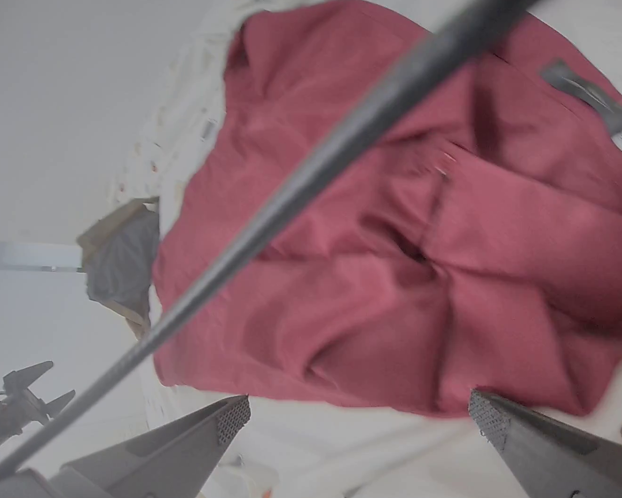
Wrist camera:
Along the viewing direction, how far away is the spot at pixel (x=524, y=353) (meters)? 0.056
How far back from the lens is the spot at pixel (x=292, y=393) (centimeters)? 16.3
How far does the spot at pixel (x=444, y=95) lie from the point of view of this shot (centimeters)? 8.2
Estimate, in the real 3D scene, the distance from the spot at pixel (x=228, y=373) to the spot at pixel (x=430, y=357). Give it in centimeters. 22.3
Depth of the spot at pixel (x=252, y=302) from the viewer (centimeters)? 14.0
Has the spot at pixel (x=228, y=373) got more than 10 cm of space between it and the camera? yes
